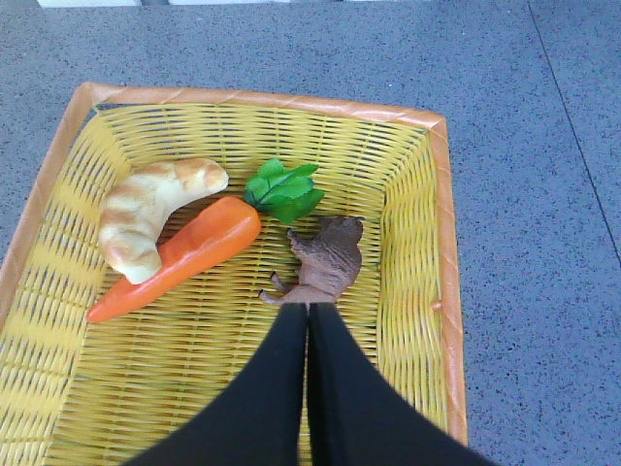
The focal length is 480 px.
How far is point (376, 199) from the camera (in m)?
0.406
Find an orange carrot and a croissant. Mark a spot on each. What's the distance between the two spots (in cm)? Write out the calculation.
Orange carrot: at (227, 227), depth ≈ 35.0 cm
Croissant: at (137, 209), depth ≈ 33.9 cm
Gap across the image ≈ 6.3 cm
Depth gap = 35.0 − 33.9 = 1.1 cm
Distance = √(gap across the image² + depth gap²) = √(6.3² + 1.1²) = 6.4 cm
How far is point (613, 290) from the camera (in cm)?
39.2
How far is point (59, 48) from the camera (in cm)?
46.1
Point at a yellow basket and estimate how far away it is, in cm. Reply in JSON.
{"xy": [93, 392], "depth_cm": 33.4}
